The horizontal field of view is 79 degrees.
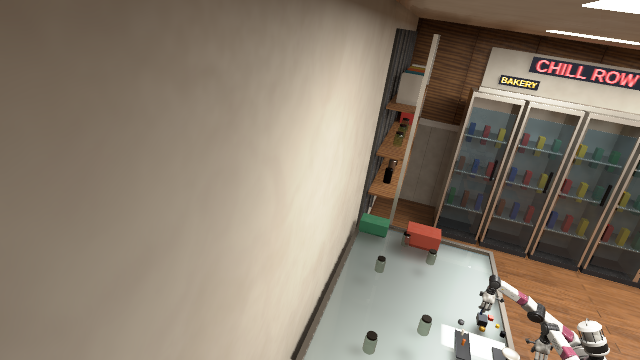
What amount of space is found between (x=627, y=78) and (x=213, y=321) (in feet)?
21.251

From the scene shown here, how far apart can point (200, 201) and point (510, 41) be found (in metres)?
6.093

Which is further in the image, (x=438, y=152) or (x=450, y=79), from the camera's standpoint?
(x=438, y=152)

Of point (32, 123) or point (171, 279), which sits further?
point (171, 279)

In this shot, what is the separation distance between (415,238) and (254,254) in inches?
104.95

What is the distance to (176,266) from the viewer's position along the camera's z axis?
0.836 meters

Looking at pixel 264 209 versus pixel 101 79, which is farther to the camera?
pixel 264 209

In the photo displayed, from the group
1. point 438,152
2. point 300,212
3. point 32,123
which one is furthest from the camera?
point 438,152

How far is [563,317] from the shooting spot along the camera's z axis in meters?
4.513

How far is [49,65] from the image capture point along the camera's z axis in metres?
0.452

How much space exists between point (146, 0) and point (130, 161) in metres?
0.245

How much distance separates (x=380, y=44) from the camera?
2857 millimetres

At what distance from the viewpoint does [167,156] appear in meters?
0.711

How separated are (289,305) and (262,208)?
94.1cm

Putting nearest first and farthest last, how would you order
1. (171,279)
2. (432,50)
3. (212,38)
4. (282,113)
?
(212,38) → (171,279) → (282,113) → (432,50)

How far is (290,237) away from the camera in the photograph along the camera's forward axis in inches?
67.12

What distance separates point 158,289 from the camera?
2.592 feet

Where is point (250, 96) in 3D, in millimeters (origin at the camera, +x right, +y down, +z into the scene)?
(-176, -212, 982)

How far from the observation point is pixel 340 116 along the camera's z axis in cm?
210.5

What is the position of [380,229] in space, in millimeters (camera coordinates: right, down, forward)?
(593, 485, 3793)

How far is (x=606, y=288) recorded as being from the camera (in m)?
5.221

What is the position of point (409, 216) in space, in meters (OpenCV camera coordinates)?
(1.475, 0.602, 6.378)

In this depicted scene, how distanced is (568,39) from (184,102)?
6.353 meters
